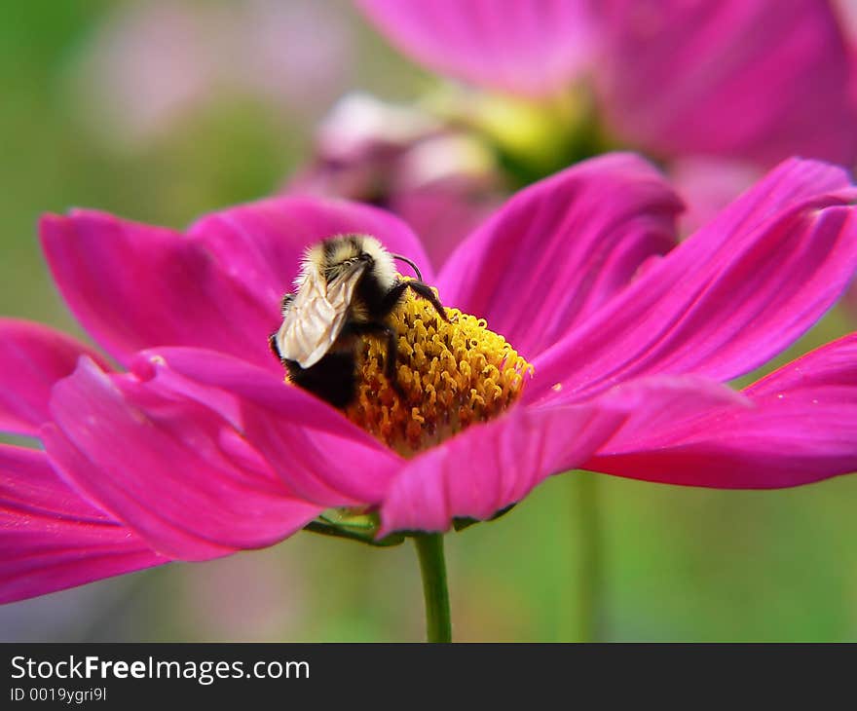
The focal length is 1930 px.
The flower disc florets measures 1.5 centimetres across.
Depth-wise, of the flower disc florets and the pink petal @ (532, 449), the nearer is the pink petal.
